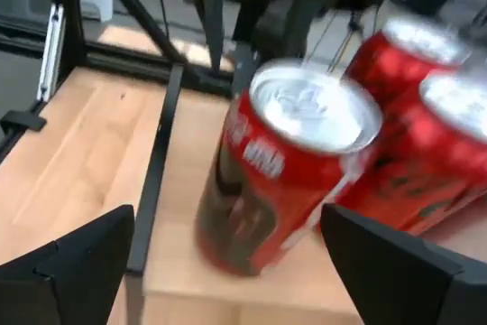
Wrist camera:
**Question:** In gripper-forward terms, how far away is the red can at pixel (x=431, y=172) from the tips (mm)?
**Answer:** 36

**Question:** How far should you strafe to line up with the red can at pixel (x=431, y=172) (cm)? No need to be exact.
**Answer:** right: 10

